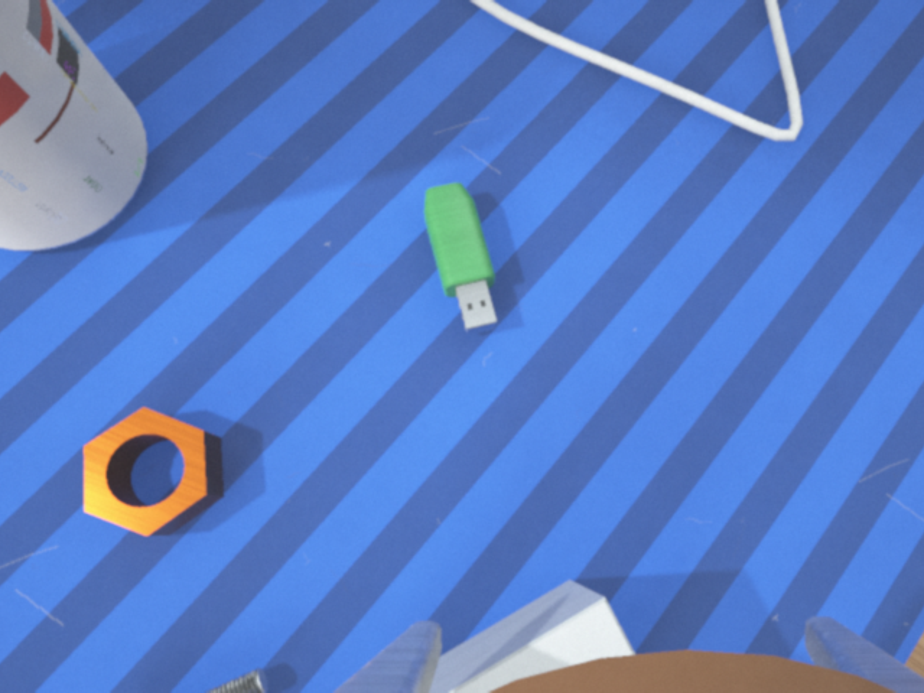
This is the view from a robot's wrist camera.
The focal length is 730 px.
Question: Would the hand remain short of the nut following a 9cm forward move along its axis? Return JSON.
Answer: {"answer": false}

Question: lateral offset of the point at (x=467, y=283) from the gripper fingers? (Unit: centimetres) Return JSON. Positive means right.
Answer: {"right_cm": -3.7}

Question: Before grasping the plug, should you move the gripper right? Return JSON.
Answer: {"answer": false}

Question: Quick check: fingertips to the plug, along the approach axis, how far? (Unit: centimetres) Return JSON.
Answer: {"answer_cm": 7.3}

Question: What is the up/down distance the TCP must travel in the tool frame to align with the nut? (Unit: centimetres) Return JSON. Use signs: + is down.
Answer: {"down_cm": -1.8}

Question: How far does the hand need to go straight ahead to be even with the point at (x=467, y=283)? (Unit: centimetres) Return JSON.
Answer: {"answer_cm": 7.3}

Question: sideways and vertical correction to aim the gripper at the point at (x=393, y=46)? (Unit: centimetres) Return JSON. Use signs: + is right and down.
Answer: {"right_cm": -6.2, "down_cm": -12.5}

